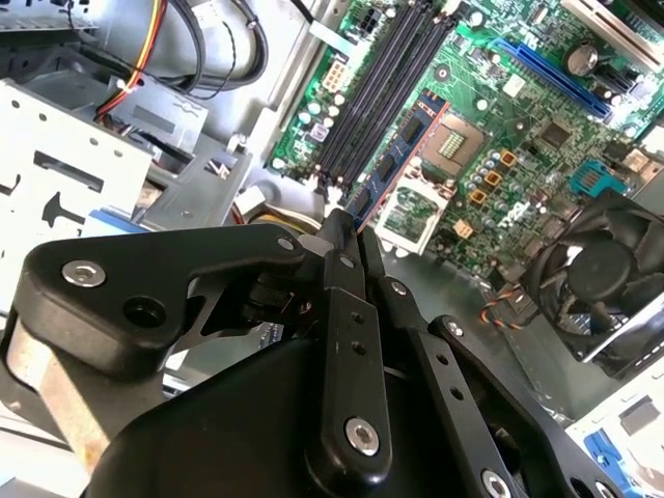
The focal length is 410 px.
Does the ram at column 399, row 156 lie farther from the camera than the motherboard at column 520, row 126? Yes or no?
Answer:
no
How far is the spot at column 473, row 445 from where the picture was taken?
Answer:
approx. 7.0cm
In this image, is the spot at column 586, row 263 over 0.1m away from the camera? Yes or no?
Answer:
yes
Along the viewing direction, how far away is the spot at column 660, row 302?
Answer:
approx. 22.5cm
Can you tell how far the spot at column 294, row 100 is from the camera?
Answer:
approx. 31.0cm
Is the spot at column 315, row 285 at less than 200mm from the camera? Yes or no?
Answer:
yes
